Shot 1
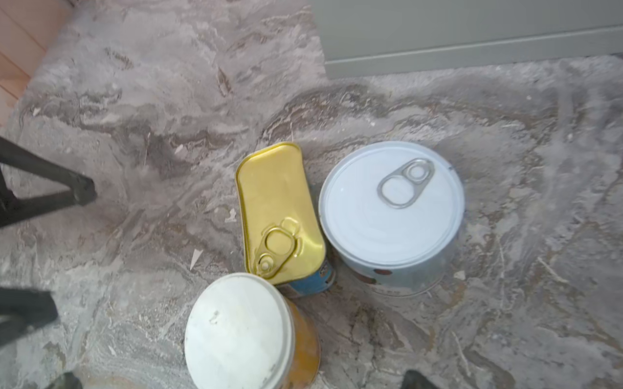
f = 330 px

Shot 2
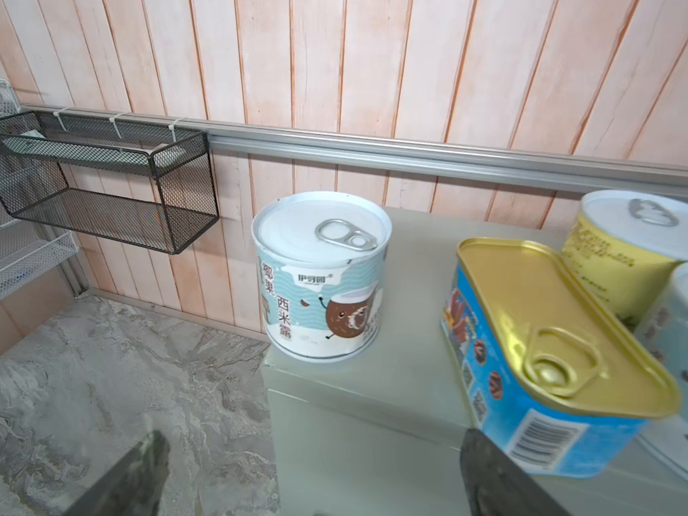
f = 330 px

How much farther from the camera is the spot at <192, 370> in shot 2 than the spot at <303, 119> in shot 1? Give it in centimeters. 25.1 centimeters
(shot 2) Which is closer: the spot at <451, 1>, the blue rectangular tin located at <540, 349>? The blue rectangular tin located at <540, 349>
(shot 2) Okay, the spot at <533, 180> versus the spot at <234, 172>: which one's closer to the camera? The spot at <533, 180>
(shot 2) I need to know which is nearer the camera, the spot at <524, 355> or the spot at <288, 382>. The spot at <524, 355>
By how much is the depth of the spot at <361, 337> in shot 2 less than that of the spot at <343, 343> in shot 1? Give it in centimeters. 5.0 centimeters
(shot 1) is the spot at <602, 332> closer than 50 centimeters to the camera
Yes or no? Yes
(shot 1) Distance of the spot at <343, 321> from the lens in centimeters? ~23.6 centimeters
